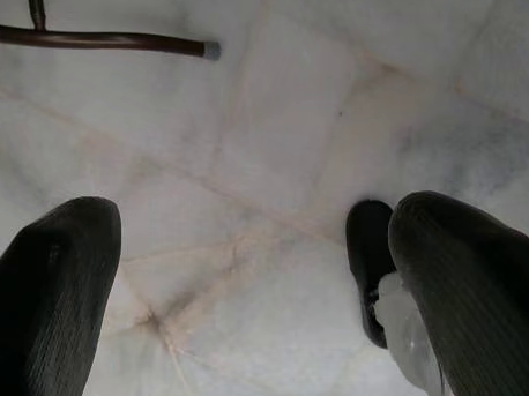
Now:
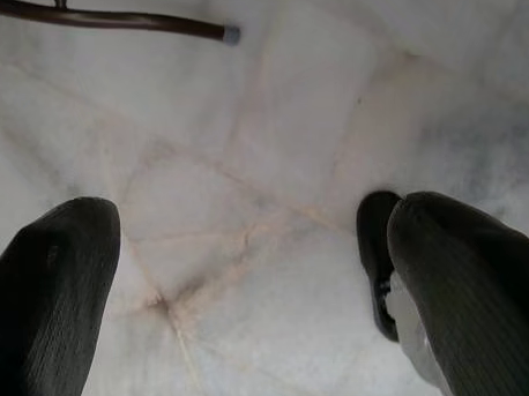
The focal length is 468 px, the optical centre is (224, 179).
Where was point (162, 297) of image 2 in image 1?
[152, 313]
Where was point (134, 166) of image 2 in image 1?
[120, 184]
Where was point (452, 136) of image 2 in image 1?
[431, 145]
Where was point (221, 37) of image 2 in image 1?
[201, 54]
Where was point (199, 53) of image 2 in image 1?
[180, 70]
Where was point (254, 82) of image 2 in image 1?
[236, 97]
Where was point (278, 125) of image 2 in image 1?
[262, 139]
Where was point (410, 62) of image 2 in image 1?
[388, 74]
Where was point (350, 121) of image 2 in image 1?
[332, 133]
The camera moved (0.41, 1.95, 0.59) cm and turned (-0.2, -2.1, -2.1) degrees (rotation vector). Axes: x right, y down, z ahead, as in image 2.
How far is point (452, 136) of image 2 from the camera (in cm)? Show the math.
Match in image 1: (431, 145)
Lens distortion: small
Without the rotation = (431, 145) rotated by (0.2, 2.1, 2.1) degrees = (453, 151)
Disparity in y = 151 - 136 = 15 px
Pixels from centre = 151 - 179 = -28 px
Depth = (focal length * move down - pixels from centre * move ahead) / disparity = (468 * 1.95 - (-28) * 0.59) / 15 = (912.6 - (-16.52)) / 15 = 929.12 / 15 = 61.9 cm
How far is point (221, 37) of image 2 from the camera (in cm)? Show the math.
Match in image 1: (201, 54)
Lens distortion: small
Without the rotation = (201, 54) rotated by (0.2, 2.1, 2.1) degrees = (223, 52)
Disparity in y = 52 - 37 = 15 px
Pixels from centre = 52 - 179 = -127 px
Depth = (focal length * move down - pixels from centre * move ahead) / disparity = (468 * 1.95 - (-127) * 0.59) / 15 = (912.6 - (-74.93)) / 15 = 987.53 / 15 = 65.8 cm
